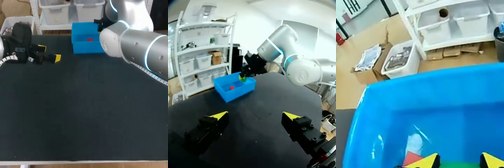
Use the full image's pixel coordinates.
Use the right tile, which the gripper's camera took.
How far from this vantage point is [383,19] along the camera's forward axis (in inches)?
118.21

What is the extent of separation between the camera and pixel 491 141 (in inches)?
6.04

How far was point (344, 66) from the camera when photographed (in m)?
2.423

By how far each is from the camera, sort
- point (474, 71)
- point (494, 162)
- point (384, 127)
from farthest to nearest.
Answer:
1. point (384, 127)
2. point (474, 71)
3. point (494, 162)

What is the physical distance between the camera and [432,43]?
138.8 centimetres

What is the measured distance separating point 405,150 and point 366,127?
69 millimetres

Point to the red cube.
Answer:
[411,159]

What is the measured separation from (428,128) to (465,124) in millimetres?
54

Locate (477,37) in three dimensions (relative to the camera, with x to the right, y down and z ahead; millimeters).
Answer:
(473, -416, 1171)

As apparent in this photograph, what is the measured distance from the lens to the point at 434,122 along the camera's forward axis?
0.207 meters

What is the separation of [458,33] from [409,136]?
3.996 feet

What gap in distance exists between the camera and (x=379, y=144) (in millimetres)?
223

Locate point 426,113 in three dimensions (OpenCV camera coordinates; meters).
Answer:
(0.009, 0.044, 0.221)

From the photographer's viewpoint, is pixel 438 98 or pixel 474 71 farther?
pixel 438 98

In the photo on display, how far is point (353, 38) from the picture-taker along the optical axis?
10.624ft

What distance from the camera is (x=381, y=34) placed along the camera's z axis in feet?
8.051

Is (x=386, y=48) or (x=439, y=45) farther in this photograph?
(x=386, y=48)

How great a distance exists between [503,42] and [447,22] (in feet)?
1.572
